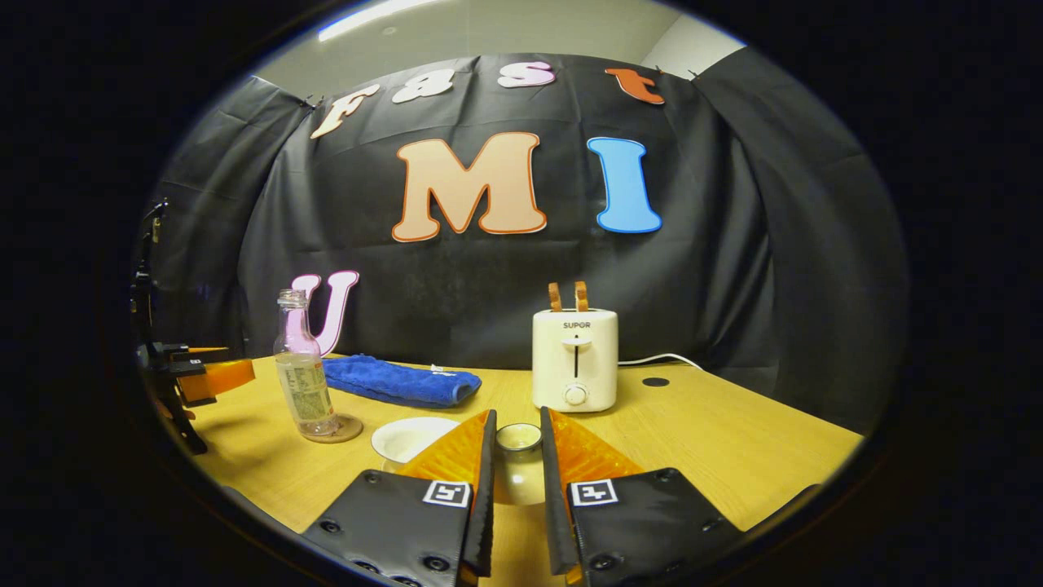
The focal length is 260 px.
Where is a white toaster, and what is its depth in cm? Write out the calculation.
Position in the image: (574, 335)
Edge pixels: (532, 360), (617, 360)
Apparent size = 617 - 532 = 85 px
Real size ~ 13.3 cm
Depth = focal length * real size / apparent size = 260 * 13.3 / 85 = 40.7 cm
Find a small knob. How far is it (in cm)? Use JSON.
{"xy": [574, 392], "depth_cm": 36.6}
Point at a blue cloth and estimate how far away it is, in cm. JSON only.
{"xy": [421, 388], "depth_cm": 39.3}
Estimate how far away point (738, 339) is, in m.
0.590
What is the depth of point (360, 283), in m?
0.678
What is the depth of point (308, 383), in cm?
22.1
